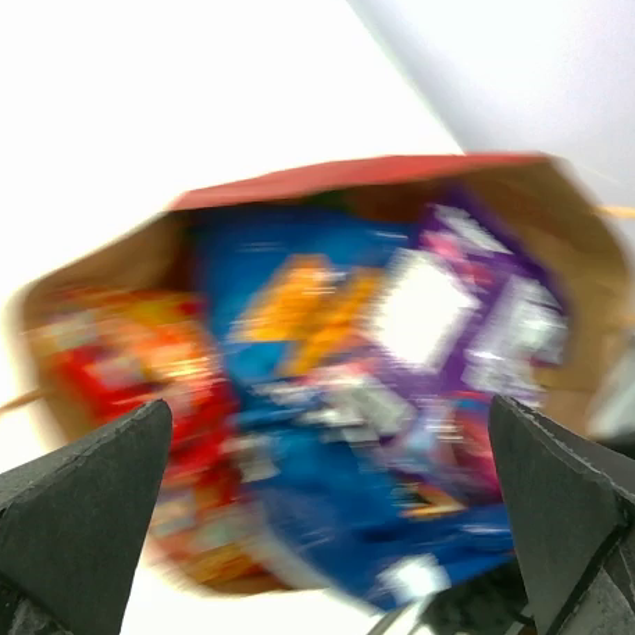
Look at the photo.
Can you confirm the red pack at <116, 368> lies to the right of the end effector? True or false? false
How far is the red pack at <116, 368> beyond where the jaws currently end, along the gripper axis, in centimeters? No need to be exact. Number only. 7
